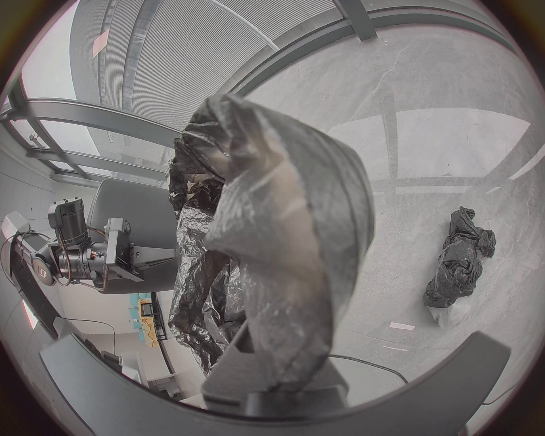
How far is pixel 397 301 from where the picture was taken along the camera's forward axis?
0.669 feet

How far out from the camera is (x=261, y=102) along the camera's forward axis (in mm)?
551
